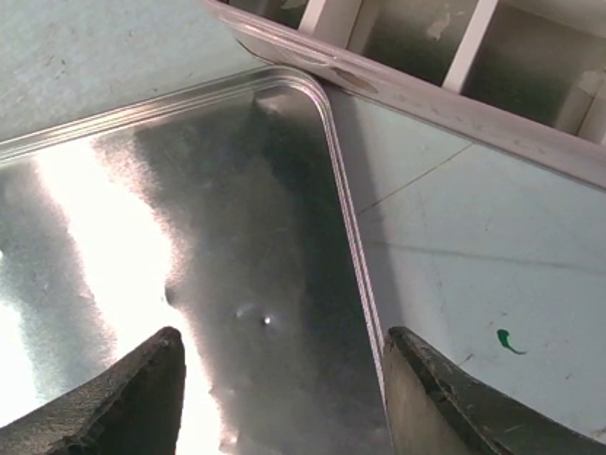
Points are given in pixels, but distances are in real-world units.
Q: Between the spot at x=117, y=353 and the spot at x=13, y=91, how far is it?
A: 11.8 cm.
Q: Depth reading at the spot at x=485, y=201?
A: 23.2 cm.
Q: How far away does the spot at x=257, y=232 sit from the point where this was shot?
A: 24.5 cm.
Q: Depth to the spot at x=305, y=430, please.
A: 24.3 cm.
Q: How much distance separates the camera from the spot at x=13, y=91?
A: 26.2 cm.
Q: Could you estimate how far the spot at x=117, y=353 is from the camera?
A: 25.5 cm.
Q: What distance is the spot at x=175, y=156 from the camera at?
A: 25.0 cm.
